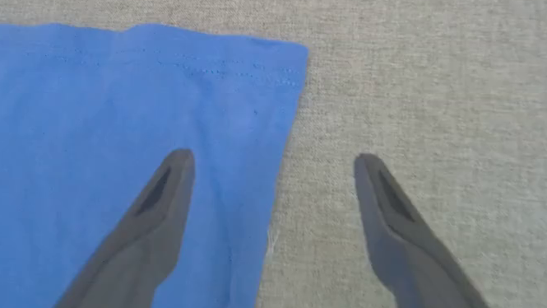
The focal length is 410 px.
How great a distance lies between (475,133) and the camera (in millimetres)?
153

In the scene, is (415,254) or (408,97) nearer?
(415,254)

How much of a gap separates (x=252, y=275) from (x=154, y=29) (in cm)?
11.4

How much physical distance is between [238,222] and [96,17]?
119 mm

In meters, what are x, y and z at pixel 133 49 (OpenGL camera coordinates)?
(-0.064, 0.048, -0.180)

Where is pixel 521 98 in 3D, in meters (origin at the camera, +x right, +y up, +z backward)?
(0.093, 0.021, -0.152)

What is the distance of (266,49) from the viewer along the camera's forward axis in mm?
172

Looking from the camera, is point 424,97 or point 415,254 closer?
point 415,254

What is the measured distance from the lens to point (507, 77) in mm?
153

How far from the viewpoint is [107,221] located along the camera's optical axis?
16.6cm

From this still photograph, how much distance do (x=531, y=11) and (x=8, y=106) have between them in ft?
0.753

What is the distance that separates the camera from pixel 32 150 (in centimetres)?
18.0

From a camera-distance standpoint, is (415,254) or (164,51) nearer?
(415,254)

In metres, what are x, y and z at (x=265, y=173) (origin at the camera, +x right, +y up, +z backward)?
(-0.003, -0.008, -0.162)

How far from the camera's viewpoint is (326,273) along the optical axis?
0.513 feet

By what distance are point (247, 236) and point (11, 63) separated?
143mm

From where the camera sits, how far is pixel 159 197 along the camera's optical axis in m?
0.091

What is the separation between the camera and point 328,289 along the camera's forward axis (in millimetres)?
156

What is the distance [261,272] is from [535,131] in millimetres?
114

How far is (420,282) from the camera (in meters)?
0.074

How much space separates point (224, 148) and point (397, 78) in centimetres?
7.5
